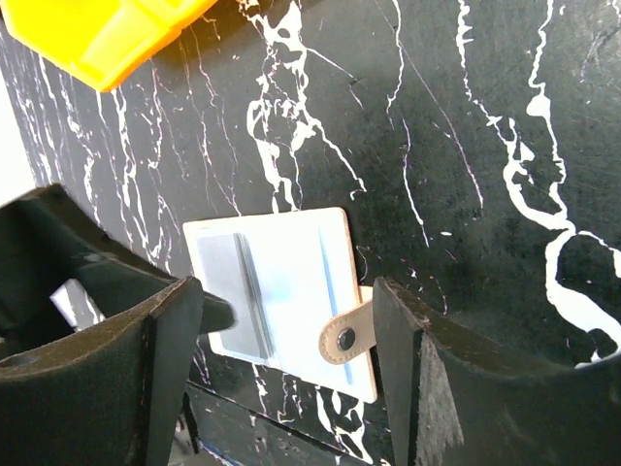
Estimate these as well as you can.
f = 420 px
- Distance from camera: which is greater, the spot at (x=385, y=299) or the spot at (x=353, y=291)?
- Of the spot at (x=385, y=299) and the spot at (x=353, y=291), the camera is farther from the spot at (x=353, y=291).
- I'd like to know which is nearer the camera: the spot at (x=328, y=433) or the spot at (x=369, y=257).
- Looking at the spot at (x=328, y=433) and the spot at (x=369, y=257), what sits nearer the lens is the spot at (x=369, y=257).
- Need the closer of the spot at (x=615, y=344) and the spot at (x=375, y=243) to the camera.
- Depth-wise, of the spot at (x=615, y=344) and the spot at (x=375, y=243), the nearer is the spot at (x=615, y=344).
